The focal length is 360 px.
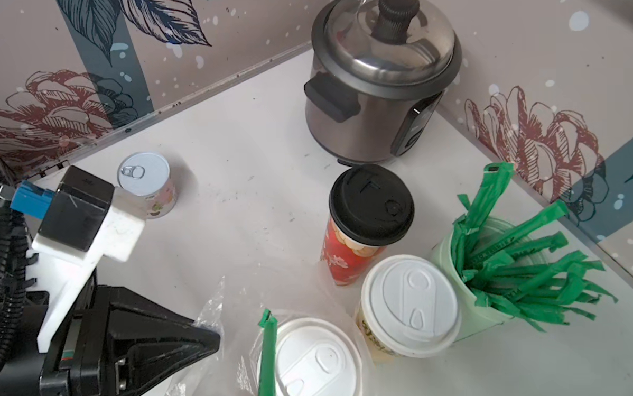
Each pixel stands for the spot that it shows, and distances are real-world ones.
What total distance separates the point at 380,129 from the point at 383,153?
5.6 centimetres

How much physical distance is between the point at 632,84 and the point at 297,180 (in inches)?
18.14

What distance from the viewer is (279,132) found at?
25.37 inches

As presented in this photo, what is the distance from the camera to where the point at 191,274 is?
486mm

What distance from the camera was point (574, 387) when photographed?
50.2 centimetres

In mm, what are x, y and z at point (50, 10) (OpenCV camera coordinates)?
(-365, -239, 460)

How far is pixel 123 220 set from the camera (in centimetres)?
16.9

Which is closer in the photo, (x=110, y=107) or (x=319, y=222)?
(x=319, y=222)

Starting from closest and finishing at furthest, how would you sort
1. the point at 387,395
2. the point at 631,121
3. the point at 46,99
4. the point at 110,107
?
the point at 387,395
the point at 46,99
the point at 631,121
the point at 110,107

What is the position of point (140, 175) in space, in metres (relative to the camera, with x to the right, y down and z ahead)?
(-0.254, -0.030, 0.486)

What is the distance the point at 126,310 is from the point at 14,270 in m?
0.07

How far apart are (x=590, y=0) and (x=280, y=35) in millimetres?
505

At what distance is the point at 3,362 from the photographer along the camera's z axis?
167 mm

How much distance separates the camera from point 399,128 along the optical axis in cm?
54.8

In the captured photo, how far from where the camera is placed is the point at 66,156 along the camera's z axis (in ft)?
1.97

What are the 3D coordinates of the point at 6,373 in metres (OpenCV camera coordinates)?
(-0.174, 0.091, 0.169)

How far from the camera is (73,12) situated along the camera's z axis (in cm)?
48.2

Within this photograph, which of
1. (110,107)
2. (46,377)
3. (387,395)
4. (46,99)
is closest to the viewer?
(46,377)

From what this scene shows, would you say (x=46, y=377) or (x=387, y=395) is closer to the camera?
(x=46, y=377)

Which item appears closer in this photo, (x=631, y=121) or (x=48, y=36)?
(x=48, y=36)

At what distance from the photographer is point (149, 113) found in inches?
26.75

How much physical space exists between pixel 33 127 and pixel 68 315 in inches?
19.64

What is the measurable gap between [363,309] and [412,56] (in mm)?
313
